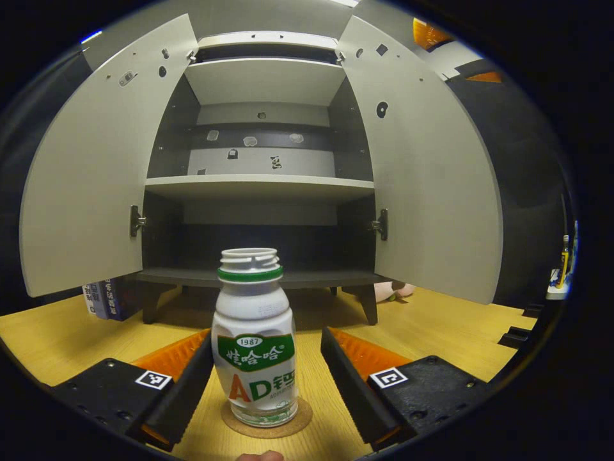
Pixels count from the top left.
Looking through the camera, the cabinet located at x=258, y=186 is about 375 millimeters away.
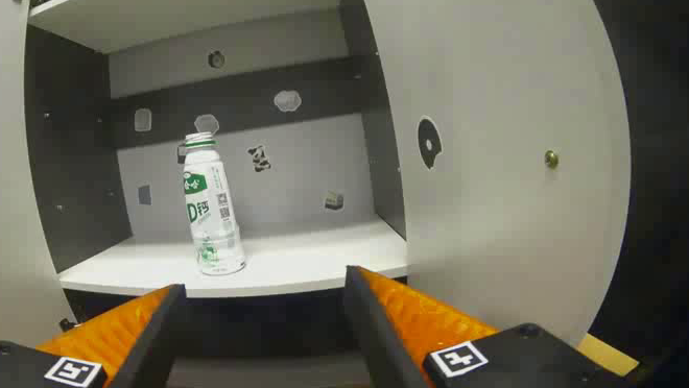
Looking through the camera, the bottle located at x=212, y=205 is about 389 millimeters away.
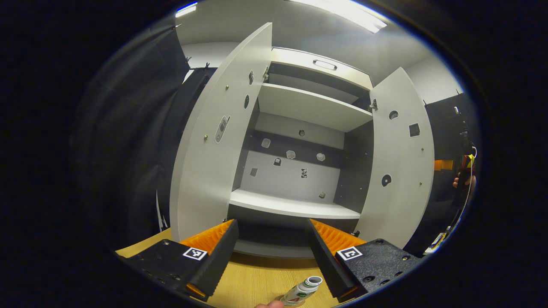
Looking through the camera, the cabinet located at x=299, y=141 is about 667 millimeters away.
